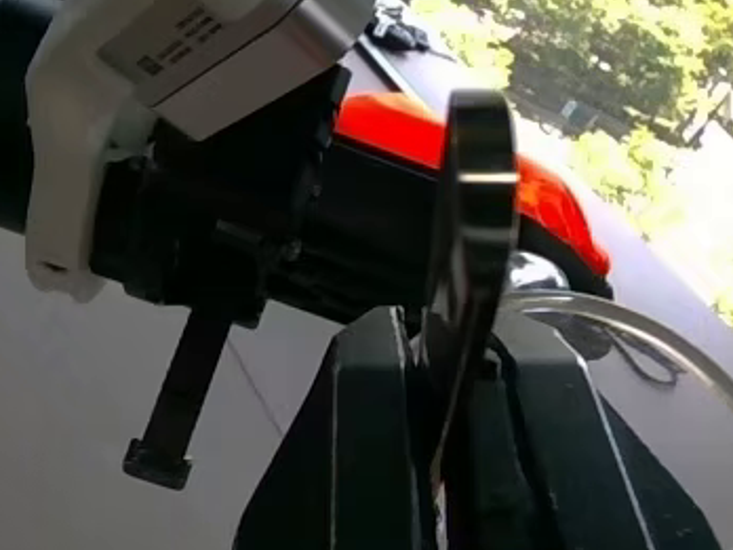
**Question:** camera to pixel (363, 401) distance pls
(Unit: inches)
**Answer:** ~2.9 in

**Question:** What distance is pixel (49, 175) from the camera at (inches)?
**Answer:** ~6.1 in

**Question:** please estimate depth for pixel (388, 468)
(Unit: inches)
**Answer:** ~2.6 in

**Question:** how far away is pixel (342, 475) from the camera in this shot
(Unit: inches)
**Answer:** ~2.6 in

